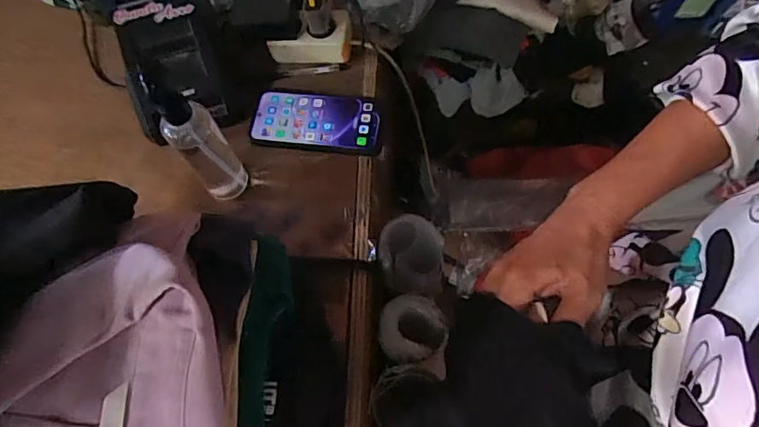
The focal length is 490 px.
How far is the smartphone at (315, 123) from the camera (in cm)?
60.8
